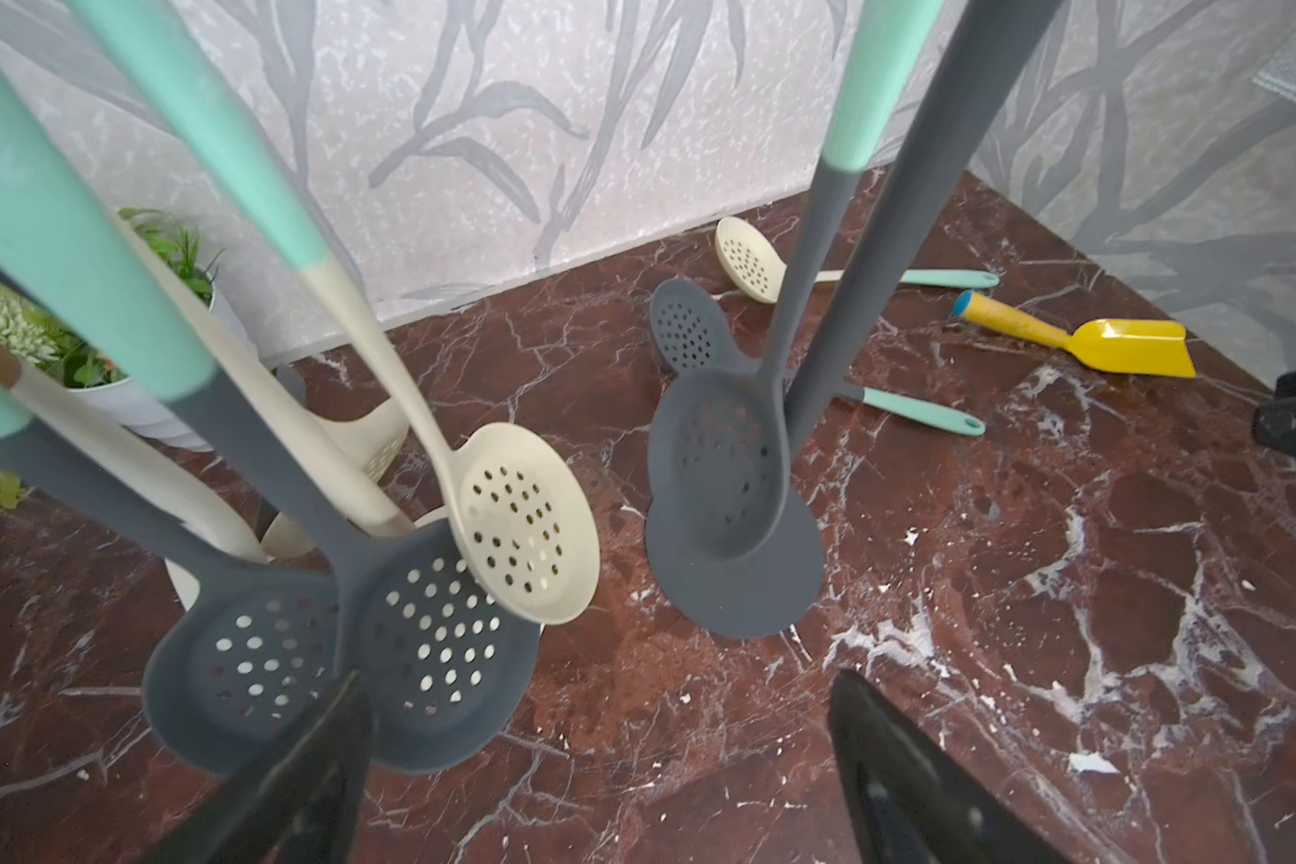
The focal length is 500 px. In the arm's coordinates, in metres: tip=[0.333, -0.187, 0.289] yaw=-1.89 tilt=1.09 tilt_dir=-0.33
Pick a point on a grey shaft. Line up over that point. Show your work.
Grey shaft: at (1013, 6)
Where the gripper would land: (601, 770)
Error right in the picture ~ 0.099 m
Error up in the picture ~ 0.131 m
Picture right, in the arm's axes = (cos(yaw), sin(yaw)) = (cos(-1.89), sin(-1.89)) = (-0.314, -0.949)
Picture up, in the arm's axes = (-sin(yaw), cos(yaw)) = (0.949, -0.314)
Move = error right * picture right + error up * picture up = 0.099 * (-0.314, -0.949) + 0.131 * (0.949, -0.314) = (0.093, -0.135) m
Target = tip + move = (0.333, -0.187) + (0.093, -0.135) = (0.426, -0.322) m
Length of the move = sqrt(0.093**2 + (-0.135)**2) = 0.164 m
Lined up to begin with (within 0.02 m)? 0.164 >= 0.02, so no
